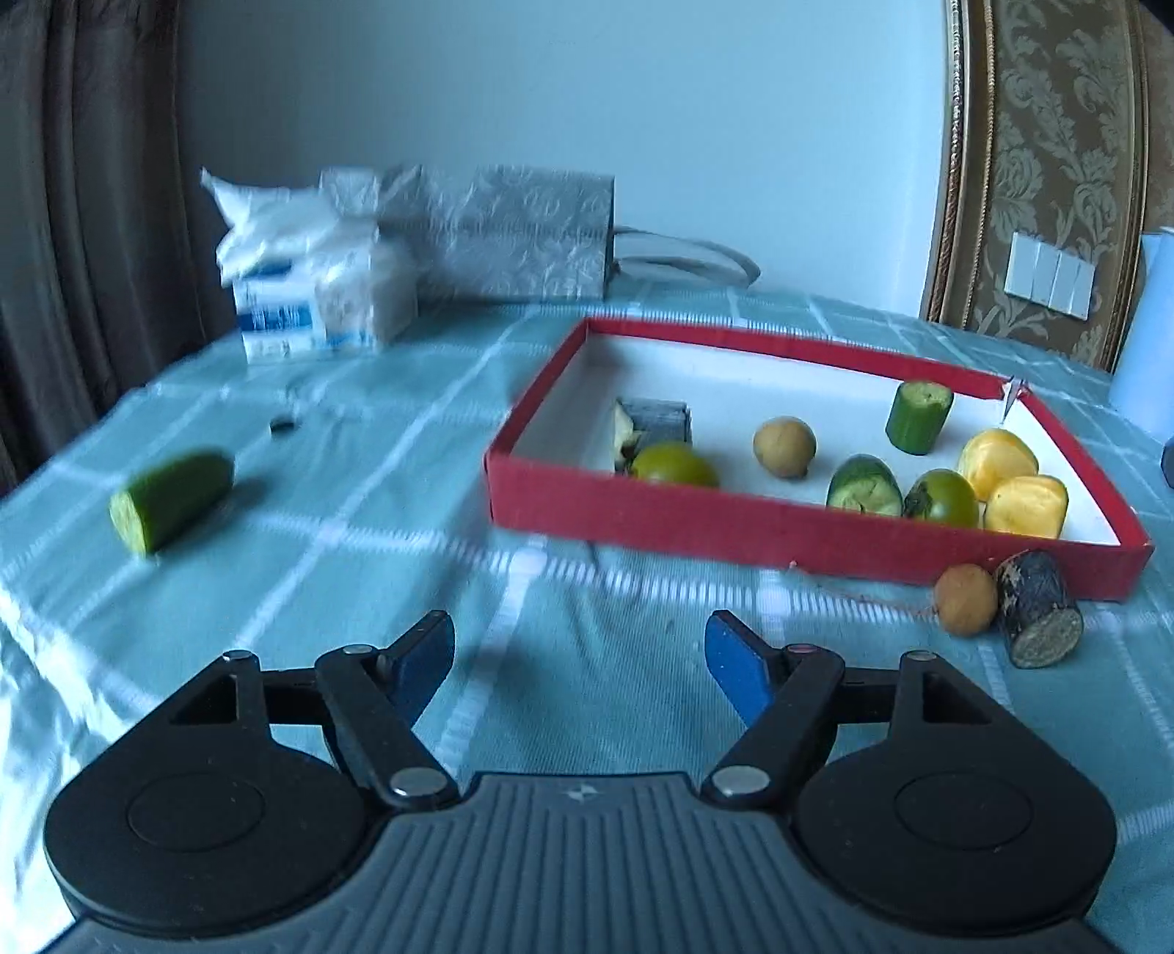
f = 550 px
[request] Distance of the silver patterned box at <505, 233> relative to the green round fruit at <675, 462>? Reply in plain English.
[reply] It comes to 13.8 in.
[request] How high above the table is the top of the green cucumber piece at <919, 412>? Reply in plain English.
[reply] Its top is 1.5 in up.
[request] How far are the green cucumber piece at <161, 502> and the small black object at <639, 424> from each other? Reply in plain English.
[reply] About 8.4 in.
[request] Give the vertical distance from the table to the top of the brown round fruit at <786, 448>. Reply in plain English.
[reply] It reaches 1.1 in.
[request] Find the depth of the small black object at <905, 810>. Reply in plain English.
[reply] 1.9 in.
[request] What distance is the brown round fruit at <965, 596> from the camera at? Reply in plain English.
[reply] 6.2 in.
